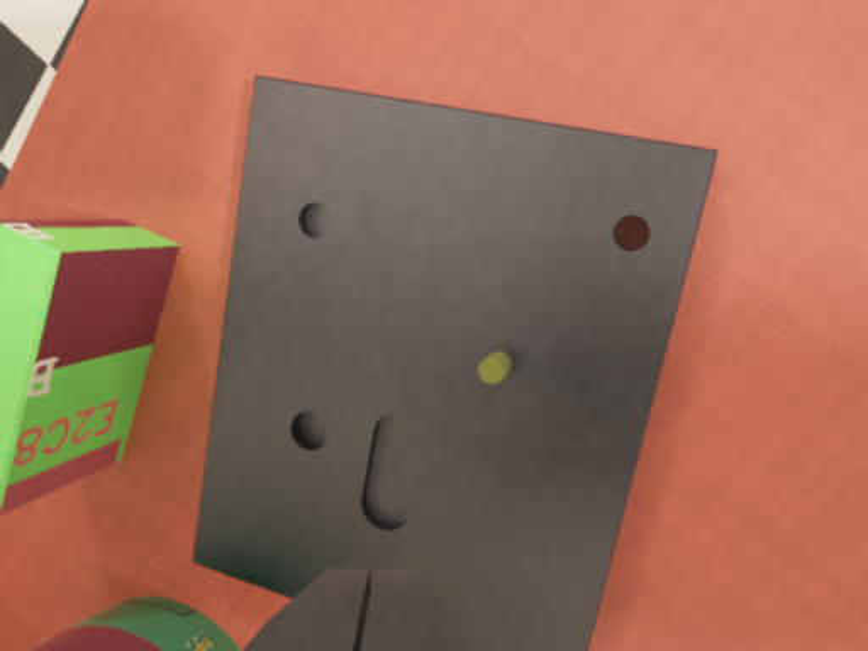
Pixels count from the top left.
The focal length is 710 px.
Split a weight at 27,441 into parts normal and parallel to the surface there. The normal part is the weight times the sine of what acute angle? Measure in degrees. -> 0
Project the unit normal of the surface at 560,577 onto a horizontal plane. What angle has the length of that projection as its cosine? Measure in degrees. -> 90
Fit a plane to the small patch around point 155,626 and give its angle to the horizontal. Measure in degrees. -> 82
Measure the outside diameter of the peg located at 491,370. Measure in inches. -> 0.2
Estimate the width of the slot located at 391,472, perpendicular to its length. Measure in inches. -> 0.5
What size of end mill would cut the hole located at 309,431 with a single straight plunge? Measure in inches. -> 0.4
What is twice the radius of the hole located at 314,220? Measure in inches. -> 0.3
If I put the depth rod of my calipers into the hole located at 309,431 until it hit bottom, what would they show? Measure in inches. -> 0.2
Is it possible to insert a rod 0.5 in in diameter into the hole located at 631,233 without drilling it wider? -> no
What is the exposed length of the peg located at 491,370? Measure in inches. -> 0.3
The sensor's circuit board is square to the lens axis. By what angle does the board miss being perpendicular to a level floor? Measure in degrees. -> 72
